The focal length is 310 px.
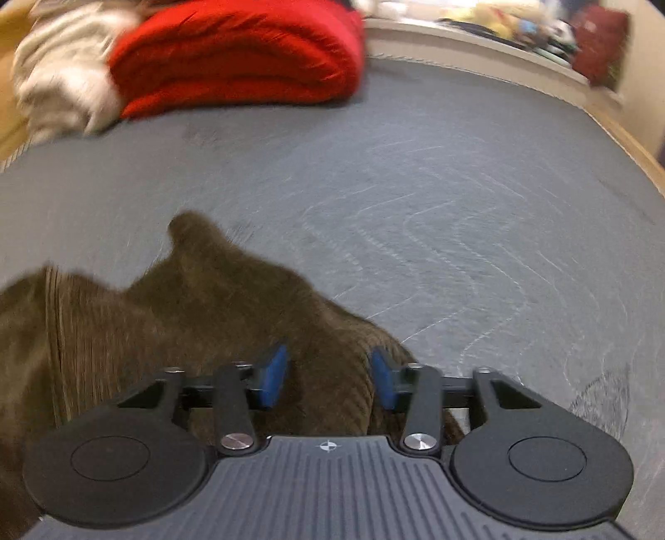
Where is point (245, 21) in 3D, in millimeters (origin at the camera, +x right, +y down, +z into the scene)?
(-137, -416, 353)

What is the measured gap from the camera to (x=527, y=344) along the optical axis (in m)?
0.20

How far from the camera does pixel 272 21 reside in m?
0.35

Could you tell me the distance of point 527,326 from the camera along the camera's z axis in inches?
8.25

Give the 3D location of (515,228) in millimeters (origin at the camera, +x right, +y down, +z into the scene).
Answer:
(195, -56, 282)

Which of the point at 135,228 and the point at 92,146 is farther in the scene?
the point at 92,146

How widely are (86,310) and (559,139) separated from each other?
2.584 feet

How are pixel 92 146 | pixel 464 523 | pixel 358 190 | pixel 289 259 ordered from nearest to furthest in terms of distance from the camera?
pixel 464 523 < pixel 289 259 < pixel 358 190 < pixel 92 146

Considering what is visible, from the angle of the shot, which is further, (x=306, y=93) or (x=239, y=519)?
(x=306, y=93)

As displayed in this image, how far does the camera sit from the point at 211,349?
0.15 m

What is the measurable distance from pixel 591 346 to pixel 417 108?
48.1 centimetres

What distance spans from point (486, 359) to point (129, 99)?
0.78 metres

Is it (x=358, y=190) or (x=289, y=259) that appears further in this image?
(x=358, y=190)

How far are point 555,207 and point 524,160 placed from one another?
11.9 centimetres

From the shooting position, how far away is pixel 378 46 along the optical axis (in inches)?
30.16

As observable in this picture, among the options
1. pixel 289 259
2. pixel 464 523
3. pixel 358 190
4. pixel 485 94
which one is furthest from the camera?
pixel 485 94

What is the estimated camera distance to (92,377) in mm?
130

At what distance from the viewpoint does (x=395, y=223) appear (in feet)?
0.93

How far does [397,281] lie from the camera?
0.24 meters

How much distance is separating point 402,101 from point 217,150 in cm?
35.8

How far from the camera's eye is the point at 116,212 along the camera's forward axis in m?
0.31

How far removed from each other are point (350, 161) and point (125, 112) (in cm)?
55.2

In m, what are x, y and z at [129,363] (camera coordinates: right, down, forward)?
(-0.108, 0.044, 0.137)
